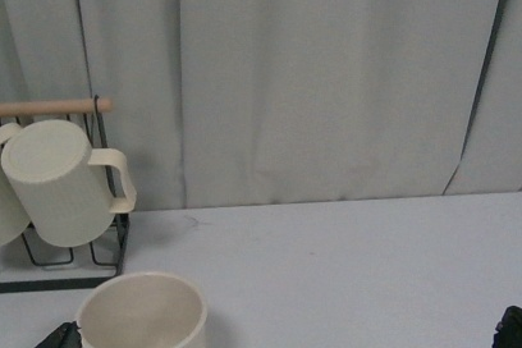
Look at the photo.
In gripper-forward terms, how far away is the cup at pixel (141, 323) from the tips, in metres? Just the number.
0.247

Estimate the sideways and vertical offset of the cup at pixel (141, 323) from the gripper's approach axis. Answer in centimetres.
left by 8.0, down by 22.6

